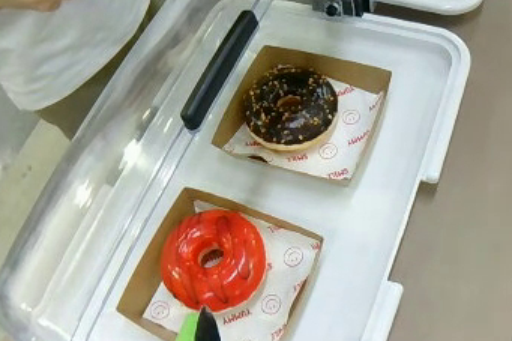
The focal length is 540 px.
Input: As seen in the frame, should the red donut at <221, 286> be carried up or down to reach the chocolate donut at <292, 102>?
Output: up
Input: Is the chocolate donut at <292, 102> less than 2.8 in wide from edge to edge? Answer yes or no.
Output: no
Input: Would the red donut at <221, 286> turn out too wide for fingers spreading to 2 in? Answer yes or no.
Output: yes
